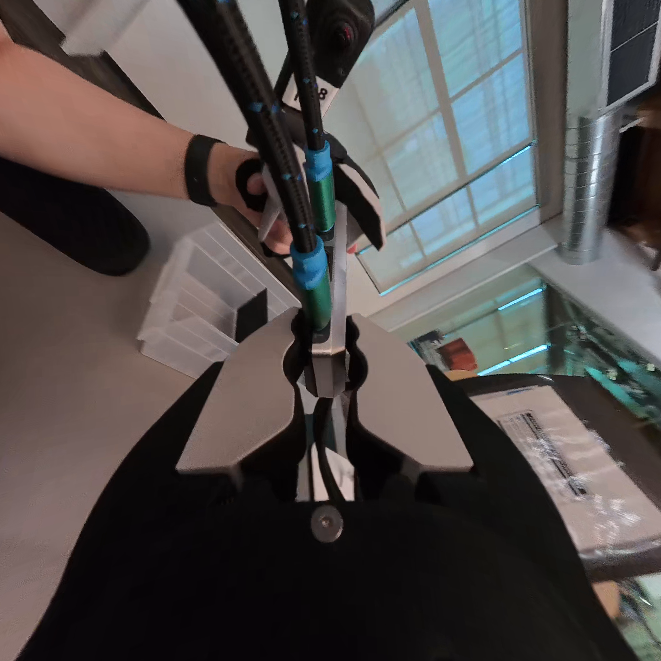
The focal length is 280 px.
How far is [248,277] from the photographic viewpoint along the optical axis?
0.495m

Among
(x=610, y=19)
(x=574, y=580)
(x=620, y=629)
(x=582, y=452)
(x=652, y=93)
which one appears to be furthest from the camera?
(x=620, y=629)

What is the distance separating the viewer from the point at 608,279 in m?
2.644

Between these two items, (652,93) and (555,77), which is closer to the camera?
(652,93)

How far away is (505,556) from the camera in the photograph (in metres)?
0.046

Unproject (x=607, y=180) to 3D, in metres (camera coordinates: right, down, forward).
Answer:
(2.259, -1.223, 2.262)

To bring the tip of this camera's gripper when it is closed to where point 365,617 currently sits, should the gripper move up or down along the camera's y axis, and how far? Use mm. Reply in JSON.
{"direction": "down", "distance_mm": 49}

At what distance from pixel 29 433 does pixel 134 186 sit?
245 mm

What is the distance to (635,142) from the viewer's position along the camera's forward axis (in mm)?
2470

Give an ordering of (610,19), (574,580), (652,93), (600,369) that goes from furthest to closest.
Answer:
(600,369) → (652,93) → (610,19) → (574,580)

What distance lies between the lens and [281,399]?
0.081 metres

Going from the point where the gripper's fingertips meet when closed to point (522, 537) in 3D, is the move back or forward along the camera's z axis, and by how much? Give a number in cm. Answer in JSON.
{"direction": "back", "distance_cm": 9.3}

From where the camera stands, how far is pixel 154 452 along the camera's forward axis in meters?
0.066

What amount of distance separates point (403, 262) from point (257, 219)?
3.438 metres

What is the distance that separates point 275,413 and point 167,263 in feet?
1.329

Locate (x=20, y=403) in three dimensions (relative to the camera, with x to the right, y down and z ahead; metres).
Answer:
(-0.241, 0.057, 0.215)

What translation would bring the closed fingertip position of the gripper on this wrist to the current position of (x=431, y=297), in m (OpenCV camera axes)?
(1.285, -0.415, 3.380)

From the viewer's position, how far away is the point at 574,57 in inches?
71.13

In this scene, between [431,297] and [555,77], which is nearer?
[555,77]

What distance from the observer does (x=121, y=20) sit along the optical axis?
177.3 cm

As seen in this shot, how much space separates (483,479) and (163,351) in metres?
0.347

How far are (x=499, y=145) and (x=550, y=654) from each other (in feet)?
12.060

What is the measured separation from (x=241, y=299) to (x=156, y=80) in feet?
8.479

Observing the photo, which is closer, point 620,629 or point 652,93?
point 652,93

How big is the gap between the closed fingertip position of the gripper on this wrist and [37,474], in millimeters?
251

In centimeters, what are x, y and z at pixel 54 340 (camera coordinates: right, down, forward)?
(-25.3, 0.9, 25.4)

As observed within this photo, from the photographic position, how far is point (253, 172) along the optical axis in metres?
0.219
